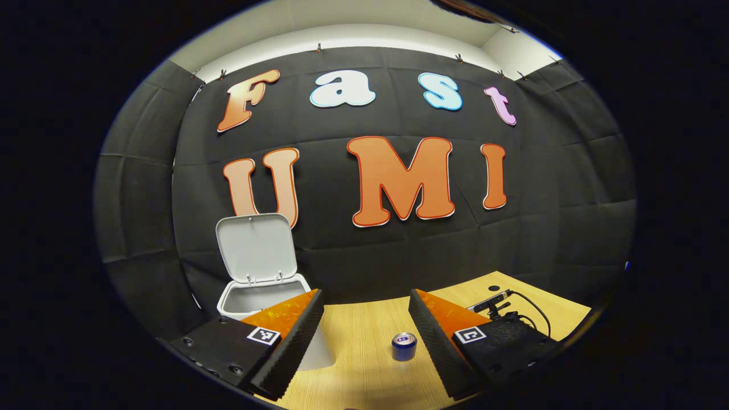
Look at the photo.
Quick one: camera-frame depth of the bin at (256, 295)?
Its depth is about 43 cm.
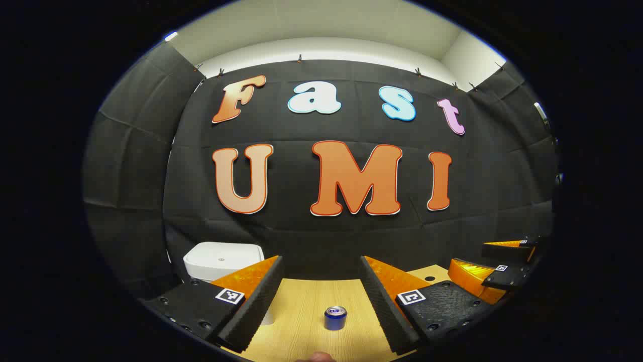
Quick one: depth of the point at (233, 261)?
Its depth is about 34 cm.
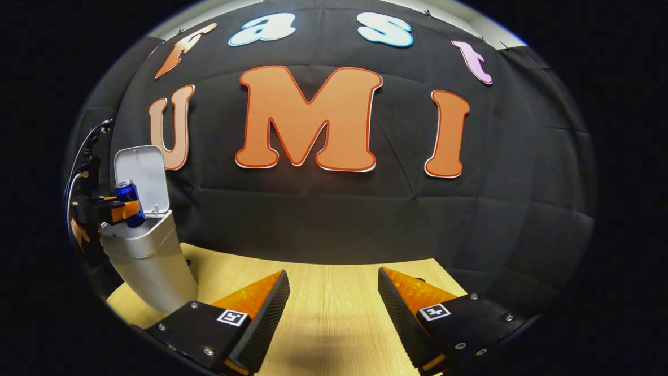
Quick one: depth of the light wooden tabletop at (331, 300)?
Its depth is about 45 cm.
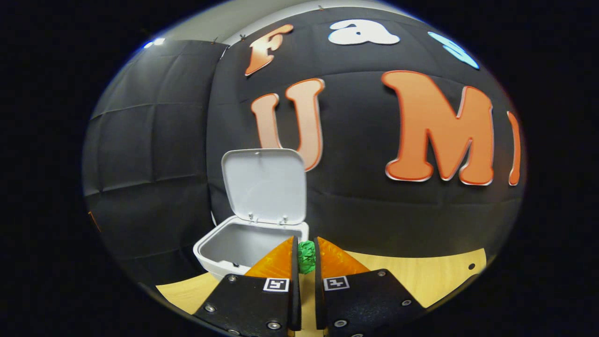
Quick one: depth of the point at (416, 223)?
Its depth is about 33 cm.
